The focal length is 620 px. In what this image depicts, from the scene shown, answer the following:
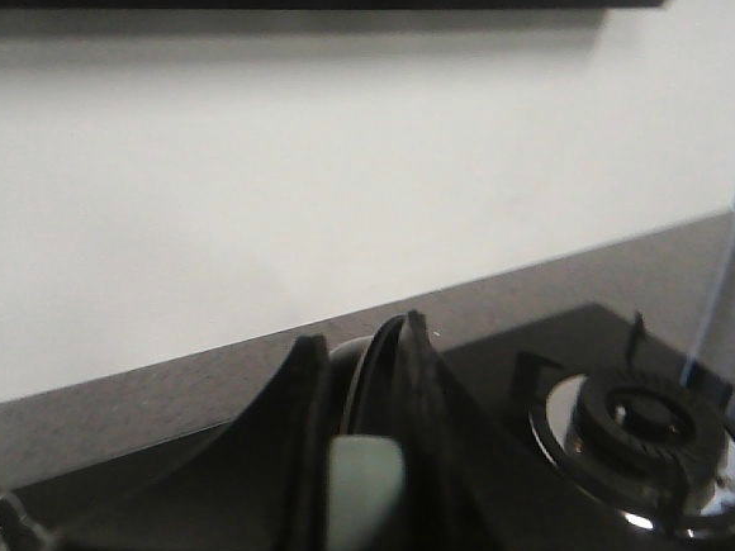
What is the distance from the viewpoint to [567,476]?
473mm

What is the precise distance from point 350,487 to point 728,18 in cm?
93.0

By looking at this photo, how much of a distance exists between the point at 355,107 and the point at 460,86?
0.400 ft

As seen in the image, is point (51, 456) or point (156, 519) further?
point (51, 456)

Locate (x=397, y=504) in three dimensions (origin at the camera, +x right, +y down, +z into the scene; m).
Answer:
(0.004, 0.033, 0.092)

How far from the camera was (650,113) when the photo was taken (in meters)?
0.799

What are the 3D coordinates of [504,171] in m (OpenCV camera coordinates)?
(0.157, -0.118, 0.702)

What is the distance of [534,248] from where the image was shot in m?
0.797

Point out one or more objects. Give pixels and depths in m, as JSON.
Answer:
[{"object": "pale handle", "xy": [365, 502], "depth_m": 0.092}]

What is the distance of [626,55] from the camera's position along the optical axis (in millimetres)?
723

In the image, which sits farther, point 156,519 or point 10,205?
point 10,205

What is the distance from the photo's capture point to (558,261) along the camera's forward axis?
0.822 meters

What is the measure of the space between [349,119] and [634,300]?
419 mm

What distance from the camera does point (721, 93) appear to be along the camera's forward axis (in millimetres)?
867

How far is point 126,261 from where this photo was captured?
51.2 centimetres

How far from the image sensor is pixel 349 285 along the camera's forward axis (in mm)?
656

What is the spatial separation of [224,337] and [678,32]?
0.652 metres
